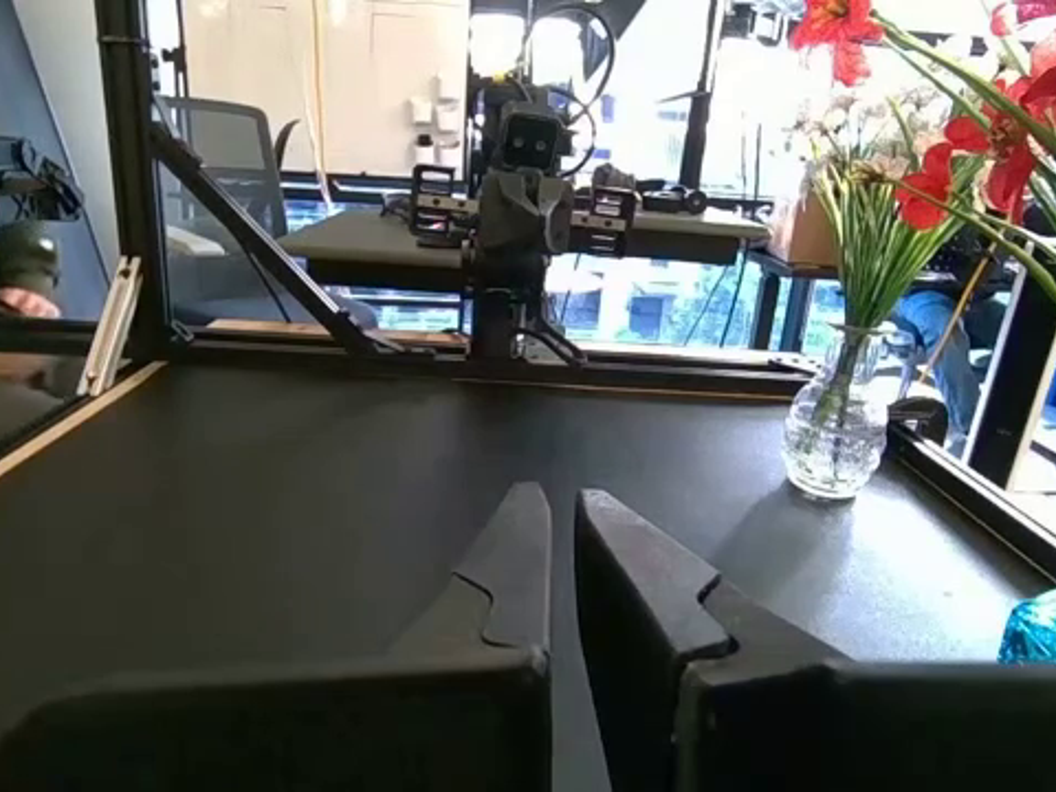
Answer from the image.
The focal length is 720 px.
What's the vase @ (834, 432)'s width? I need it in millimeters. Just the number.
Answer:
68
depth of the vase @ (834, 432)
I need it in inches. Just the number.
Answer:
21.0
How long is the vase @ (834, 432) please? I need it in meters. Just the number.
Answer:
0.131
